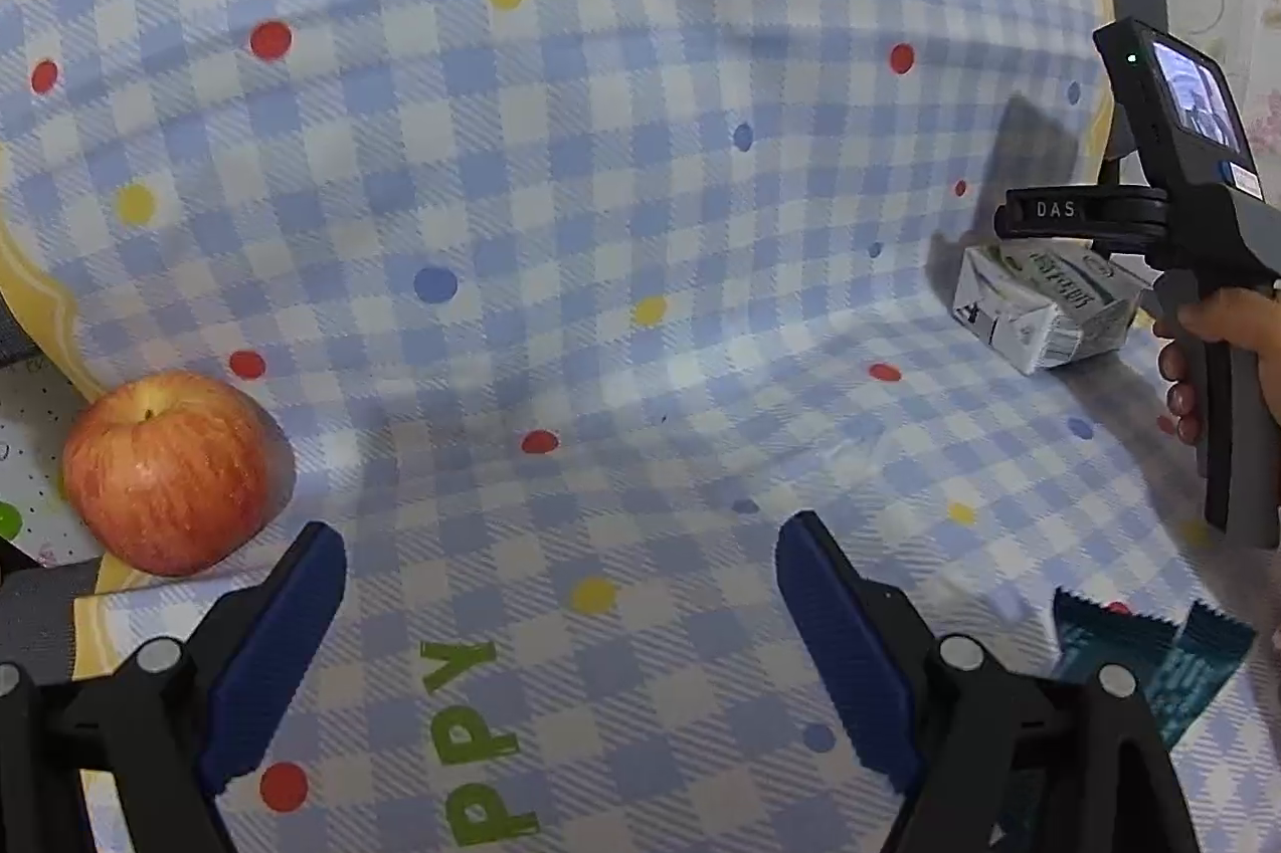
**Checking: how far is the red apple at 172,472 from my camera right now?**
It's 17.1 cm away.

